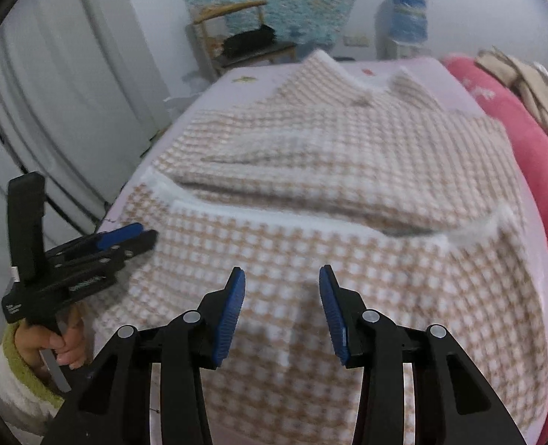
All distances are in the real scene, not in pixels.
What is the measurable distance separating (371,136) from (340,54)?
5.127 ft

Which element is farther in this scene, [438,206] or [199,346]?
[438,206]

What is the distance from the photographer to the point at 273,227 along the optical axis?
0.17 metres

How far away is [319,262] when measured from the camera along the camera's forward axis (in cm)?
14.4

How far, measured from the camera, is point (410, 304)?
0.12 metres

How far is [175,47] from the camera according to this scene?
1.13 m

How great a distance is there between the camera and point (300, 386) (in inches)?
4.18

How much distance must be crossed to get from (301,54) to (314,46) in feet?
0.35

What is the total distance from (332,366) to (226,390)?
2.64 inches

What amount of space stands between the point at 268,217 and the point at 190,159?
0.14 m

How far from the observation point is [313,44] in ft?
3.91

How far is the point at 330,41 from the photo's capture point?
1.15 metres

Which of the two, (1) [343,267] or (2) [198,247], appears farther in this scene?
(2) [198,247]

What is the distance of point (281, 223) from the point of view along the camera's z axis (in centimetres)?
17.1

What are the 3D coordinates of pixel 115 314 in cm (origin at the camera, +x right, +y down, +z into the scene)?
(-15.3, 8.9, 16.8)

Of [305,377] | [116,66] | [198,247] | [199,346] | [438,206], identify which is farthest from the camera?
[116,66]

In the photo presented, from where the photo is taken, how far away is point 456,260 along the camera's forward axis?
4.81 inches

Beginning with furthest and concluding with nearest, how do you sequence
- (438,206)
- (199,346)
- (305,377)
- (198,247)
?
(198,247), (438,206), (305,377), (199,346)

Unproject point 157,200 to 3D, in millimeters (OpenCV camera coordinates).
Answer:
(-124, -23, 221)

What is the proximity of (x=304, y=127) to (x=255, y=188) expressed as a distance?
0.10m

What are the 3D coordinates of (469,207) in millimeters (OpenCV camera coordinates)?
(148, -11, 127)

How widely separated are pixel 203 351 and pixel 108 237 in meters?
0.19

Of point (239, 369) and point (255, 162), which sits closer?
point (239, 369)
